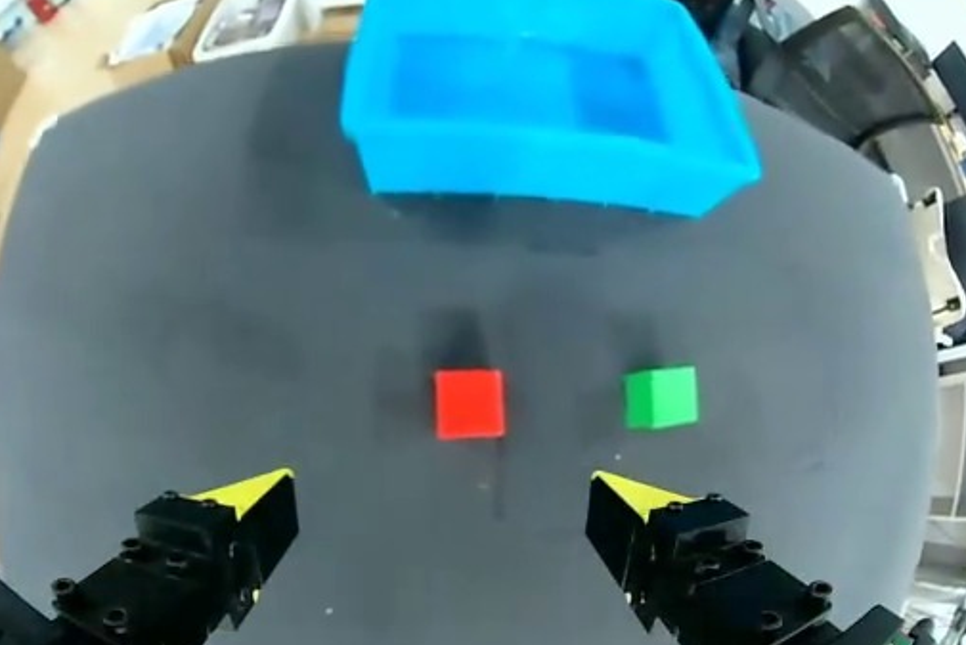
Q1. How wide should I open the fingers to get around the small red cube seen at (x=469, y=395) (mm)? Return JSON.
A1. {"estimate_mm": 30}

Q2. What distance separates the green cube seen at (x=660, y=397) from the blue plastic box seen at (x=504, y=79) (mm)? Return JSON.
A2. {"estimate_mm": 232}

